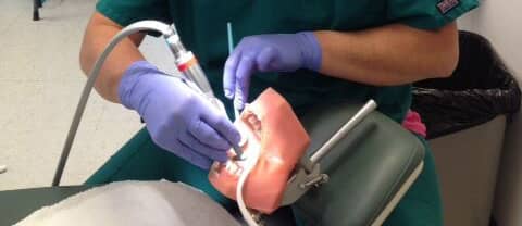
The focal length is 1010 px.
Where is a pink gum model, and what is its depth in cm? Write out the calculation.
Location: (273, 149)
Edge pixels: (246, 204), (283, 98)
Apparent size = sqrt((283 - 246)^2 + (204 - 98)^2) = 112 px
Physical size ≈ 14.9 cm
Depth = focal length * physical size / apparent size = 1010 * 14.9 / 112 = 134.4 cm
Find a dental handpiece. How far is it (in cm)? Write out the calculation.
Location: (195, 73)
Edge pixels: (170, 27), (241, 155)
Apparent size = sqrt((241 - 170)^2 + (155 - 27)^2) = 146 px
Physical size ≈ 20.2 cm
Depth = focal length * physical size / apparent size = 1010 * 20.2 / 146 = 139.7 cm
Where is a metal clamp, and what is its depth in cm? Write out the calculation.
Location: (312, 164)
Edge pixels: (281, 204), (372, 100)
Apparent size = sqrt((372 - 281)^2 + (204 - 100)^2) = 138 px
Physical size ≈ 18.8 cm
Depth = focal length * physical size / apparent size = 1010 * 18.8 / 138 = 137.6 cm
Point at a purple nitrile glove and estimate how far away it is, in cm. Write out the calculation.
Location: (177, 115)
Edge pixels: (124, 73), (226, 155)
Apparent size = sqrt((226 - 124)^2 + (155 - 73)^2) = 131 px
Physical size ≈ 19.1 cm
Depth = focal length * physical size / apparent size = 1010 * 19.1 / 131 = 147.3 cm
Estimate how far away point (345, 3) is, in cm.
163.7
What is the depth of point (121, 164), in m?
1.741
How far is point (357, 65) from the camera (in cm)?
163.3
